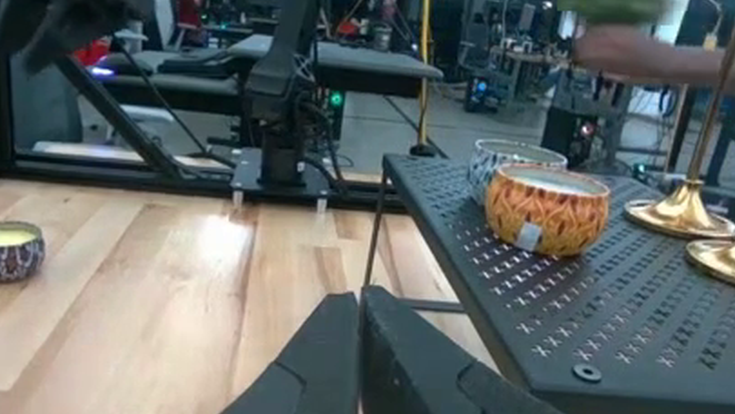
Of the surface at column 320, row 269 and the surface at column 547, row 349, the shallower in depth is the surface at column 547, row 349.
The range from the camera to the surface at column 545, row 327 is 237 millimeters.
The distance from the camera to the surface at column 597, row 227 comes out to 311 millimeters.
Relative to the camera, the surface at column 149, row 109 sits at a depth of 1217 millimeters.
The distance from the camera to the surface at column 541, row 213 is 303 millimeters.
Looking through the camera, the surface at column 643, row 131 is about 4099 millimeters away.
